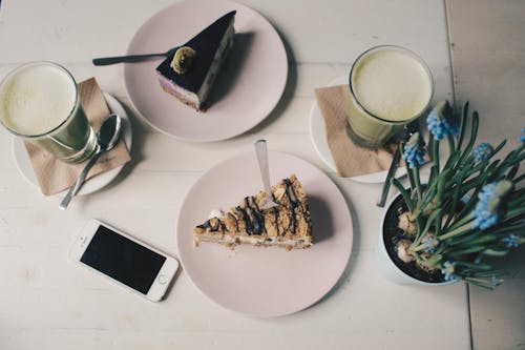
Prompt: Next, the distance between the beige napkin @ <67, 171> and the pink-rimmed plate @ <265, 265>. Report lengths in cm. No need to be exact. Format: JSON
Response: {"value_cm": 26}

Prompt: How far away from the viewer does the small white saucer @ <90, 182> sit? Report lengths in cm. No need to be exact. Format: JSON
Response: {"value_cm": 80}

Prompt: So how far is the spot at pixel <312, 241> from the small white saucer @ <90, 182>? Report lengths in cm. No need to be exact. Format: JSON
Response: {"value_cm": 28}

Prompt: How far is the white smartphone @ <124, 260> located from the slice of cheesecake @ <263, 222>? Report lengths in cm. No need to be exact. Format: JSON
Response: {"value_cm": 17}

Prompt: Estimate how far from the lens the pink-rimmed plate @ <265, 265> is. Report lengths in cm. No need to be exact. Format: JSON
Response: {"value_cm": 79}

